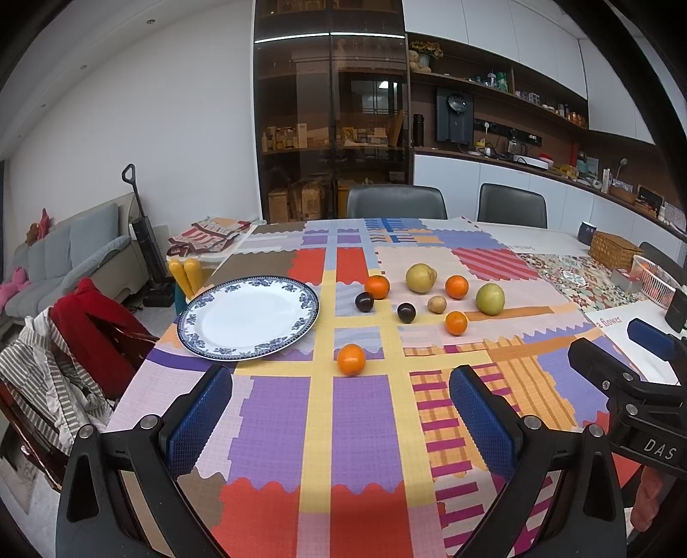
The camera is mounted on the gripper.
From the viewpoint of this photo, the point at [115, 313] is thirty-nine centimetres away.
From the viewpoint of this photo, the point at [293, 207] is one hundred fifty-two centimetres away.
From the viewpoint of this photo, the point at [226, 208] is one hundred sixty-eight centimetres away.
